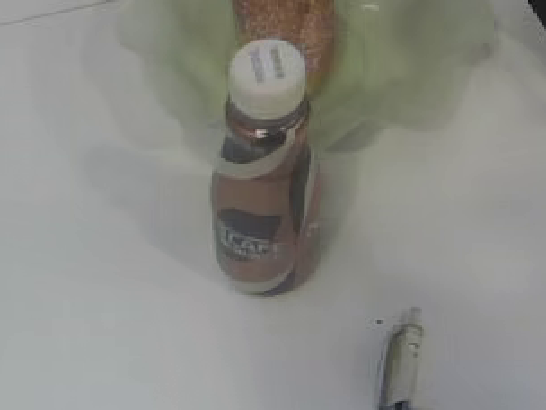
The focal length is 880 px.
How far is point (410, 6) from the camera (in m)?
0.559
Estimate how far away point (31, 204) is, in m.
0.539
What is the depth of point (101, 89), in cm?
57.9
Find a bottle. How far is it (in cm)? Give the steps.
Position in the image: (266, 187)
Opposite edges: (216, 167), (317, 167)
Size in the image = 317 − 216 = 101 px
Actual size ≈ 4.7 cm
Depth = focal length × actual size / size in the image = 880 × 4.7 / 101 = 41.0 cm
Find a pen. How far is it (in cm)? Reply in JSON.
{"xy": [403, 349], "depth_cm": 45.8}
